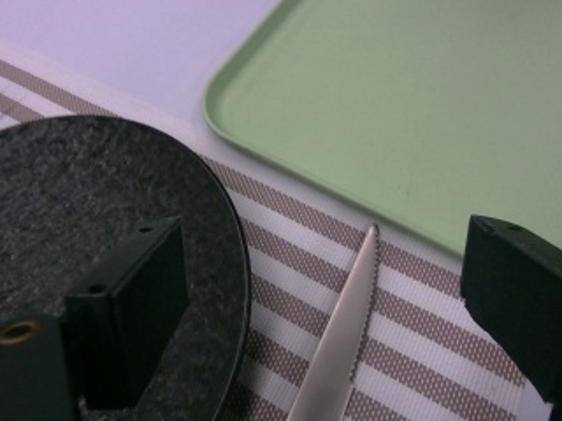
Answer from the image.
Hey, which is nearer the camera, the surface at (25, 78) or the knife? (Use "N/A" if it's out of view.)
The knife.

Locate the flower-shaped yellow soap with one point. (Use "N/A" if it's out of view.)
N/A

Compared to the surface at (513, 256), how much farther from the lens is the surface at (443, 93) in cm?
14.8 centimeters.

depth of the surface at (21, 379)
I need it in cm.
5.3 centimeters.

